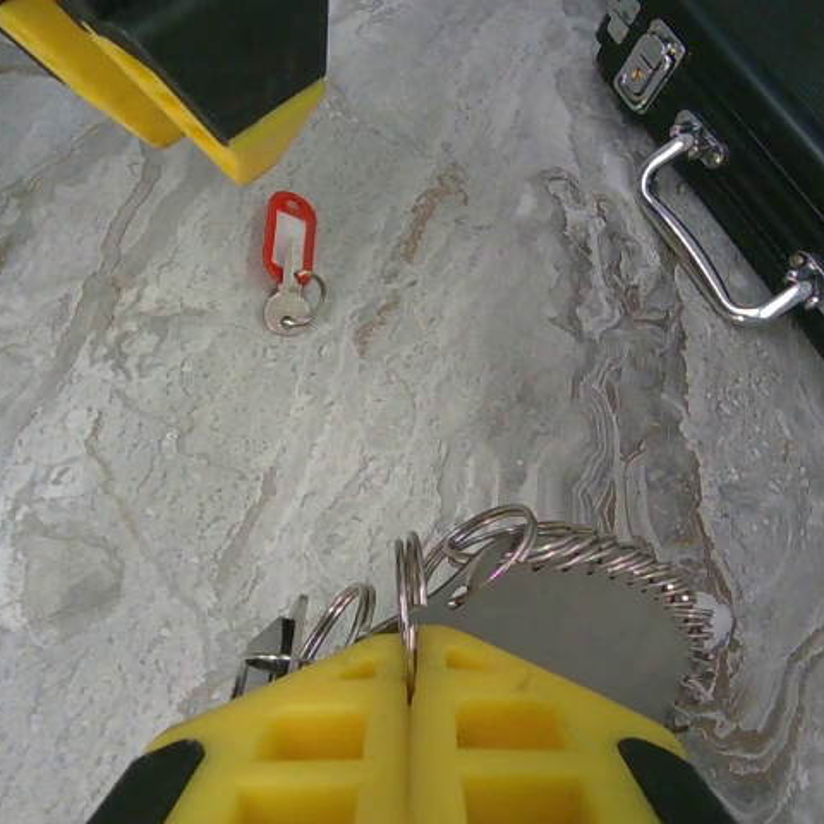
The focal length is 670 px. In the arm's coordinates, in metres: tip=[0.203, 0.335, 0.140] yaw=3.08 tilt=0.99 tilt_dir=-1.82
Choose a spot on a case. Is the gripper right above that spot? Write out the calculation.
Case: pixel (812, 103)
Going straight down, the gripper lands at: (297, 738)
Offset right in the image ≈ 0.214 m
Offset up in the image ≈ 0.262 m
Image right, in the arm's axes = (cos(yaw), sin(yaw)) = (cos(3.08), sin(3.08)) = (-0.998, 0.062)
Image up, in the arm's axes = (-sin(yaw), cos(yaw)) = (-0.062, -0.998)
Move = offset right × image right + offset up × image up = 0.214 × (-0.998, 0.062) + 0.262 × (-0.062, -0.998) = (-0.230, -0.248) m
Target = tip + move = (0.203, 0.335) + (-0.230, -0.248) = (-0.027, 0.087) m
Length of the move = √((-0.230)² + (-0.248)²) = 0.338 m
Lined up (within 0.02 m)? 0.338 ≥ 0.02, so no
